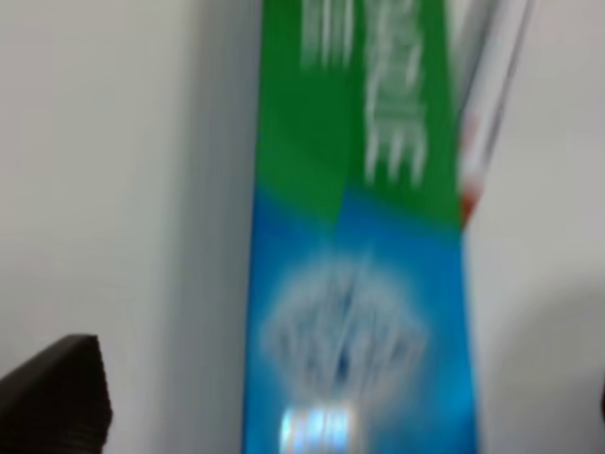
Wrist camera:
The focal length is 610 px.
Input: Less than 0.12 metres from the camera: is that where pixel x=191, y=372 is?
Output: No
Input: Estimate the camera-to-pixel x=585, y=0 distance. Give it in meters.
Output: ~0.285 metres
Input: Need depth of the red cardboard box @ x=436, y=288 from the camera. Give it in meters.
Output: Can't see any red cardboard box
